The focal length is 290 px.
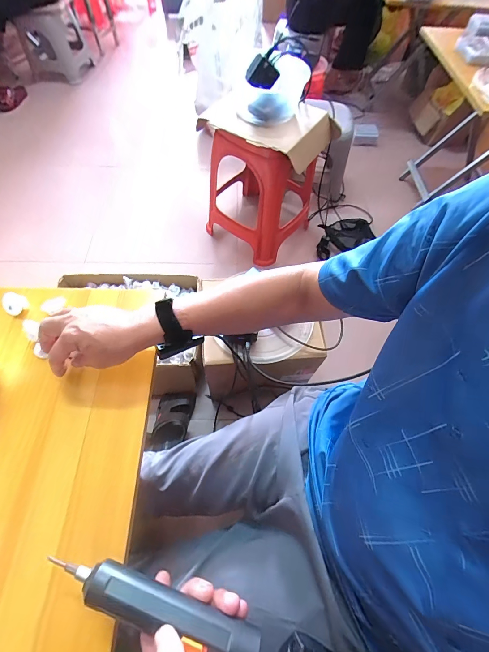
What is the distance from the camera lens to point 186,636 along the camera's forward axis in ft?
0.814

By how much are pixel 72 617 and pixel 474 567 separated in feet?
1.263

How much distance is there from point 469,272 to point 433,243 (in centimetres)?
3.5

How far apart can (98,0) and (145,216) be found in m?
1.056

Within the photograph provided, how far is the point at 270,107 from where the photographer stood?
29.91 inches

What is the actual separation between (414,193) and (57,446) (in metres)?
1.475

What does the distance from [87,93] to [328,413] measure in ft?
6.279

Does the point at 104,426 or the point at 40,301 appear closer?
the point at 104,426

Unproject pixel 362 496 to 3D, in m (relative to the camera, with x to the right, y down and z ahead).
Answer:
(0.124, 0.180, 0.308)

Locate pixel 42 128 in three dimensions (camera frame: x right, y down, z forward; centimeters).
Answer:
(-100.4, -98.4, 145.4)

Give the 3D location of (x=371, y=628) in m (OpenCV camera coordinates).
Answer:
(0.144, 0.343, 0.332)

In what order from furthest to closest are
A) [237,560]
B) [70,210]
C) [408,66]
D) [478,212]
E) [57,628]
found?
1. [70,210]
2. [408,66]
3. [237,560]
4. [57,628]
5. [478,212]

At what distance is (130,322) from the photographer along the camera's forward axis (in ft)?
1.204

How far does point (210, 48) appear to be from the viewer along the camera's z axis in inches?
46.29

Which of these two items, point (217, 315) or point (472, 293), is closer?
point (472, 293)

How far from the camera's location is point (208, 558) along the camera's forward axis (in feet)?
1.585

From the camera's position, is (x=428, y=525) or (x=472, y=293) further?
(x=428, y=525)

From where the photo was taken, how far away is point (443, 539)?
23.9 centimetres

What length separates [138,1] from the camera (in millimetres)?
1702

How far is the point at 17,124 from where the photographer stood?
1.387m

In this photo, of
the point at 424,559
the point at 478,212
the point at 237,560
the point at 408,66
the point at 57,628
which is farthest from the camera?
the point at 408,66

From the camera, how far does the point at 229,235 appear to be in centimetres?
110.5

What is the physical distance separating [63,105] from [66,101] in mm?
26
